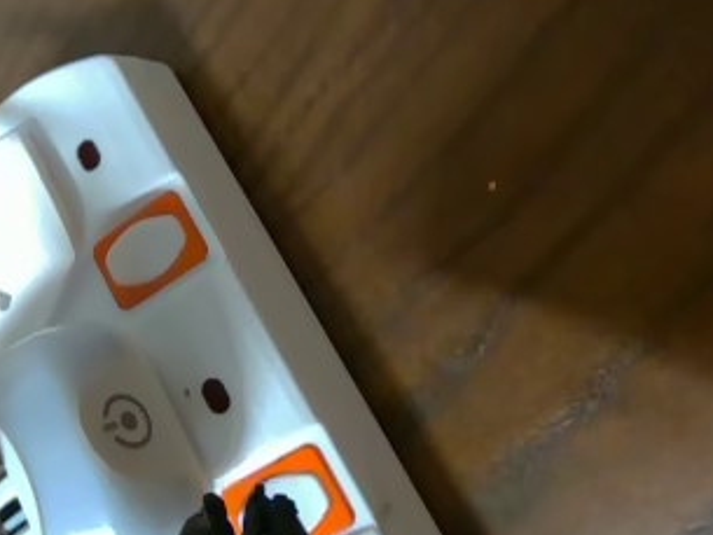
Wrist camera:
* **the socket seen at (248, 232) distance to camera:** 149 mm
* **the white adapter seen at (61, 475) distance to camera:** 110 mm
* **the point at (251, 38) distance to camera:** 155 mm
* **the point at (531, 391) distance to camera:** 134 mm
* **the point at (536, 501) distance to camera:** 135 mm
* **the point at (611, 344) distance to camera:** 127 mm
